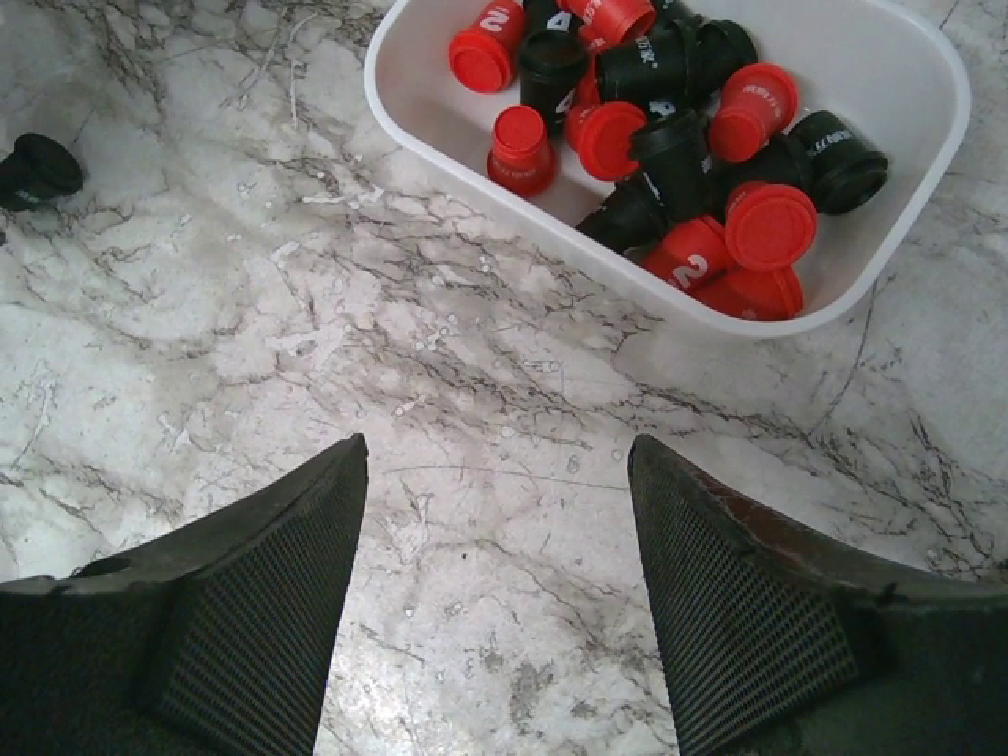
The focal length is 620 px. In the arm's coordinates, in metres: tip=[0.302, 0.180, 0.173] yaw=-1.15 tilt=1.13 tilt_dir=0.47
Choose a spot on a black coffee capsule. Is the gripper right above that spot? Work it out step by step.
Black coffee capsule: at (848, 169)
Spot straight below the gripper: (533, 499)
Error right in the picture ~ 0.147 m
Error up in the picture ~ 0.143 m
Picture right, in the arm's axes = (cos(yaw), sin(yaw)) = (cos(-1.15), sin(-1.15)) = (0.408, -0.913)
Picture up, in the arm's axes = (-sin(yaw), cos(yaw)) = (0.913, 0.408)
Move = error right * picture right + error up * picture up = 0.147 * (0.408, -0.913) + 0.143 * (0.913, 0.408) = (0.191, -0.076) m
New position = tip + move = (0.302, 0.180) + (0.191, -0.076) = (0.493, 0.104) m
Distance to move = sqrt(0.191**2 + (-0.076)**2) = 0.206 m
Lined up (within 0.02 m)? 0.206 >= 0.02, so no
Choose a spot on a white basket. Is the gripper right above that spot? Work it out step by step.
White basket: at (867, 59)
Spot straight below the gripper: (533, 499)
Error right in the picture ~ 0.158 m
Error up in the picture ~ 0.192 m
Picture right, in the arm's axes = (cos(yaw), sin(yaw)) = (cos(-1.15), sin(-1.15)) = (0.408, -0.913)
Picture up, in the arm's axes = (-sin(yaw), cos(yaw)) = (0.913, 0.408)
Move = error right * picture right + error up * picture up = 0.158 * (0.408, -0.913) + 0.192 * (0.913, 0.408) = (0.240, -0.066) m
New position = tip + move = (0.302, 0.180) + (0.240, -0.066) = (0.542, 0.114) m
Distance to move = sqrt(0.240**2 + (-0.066)**2) = 0.249 m
Lined up (within 0.02 m)? 0.249 >= 0.02, so no
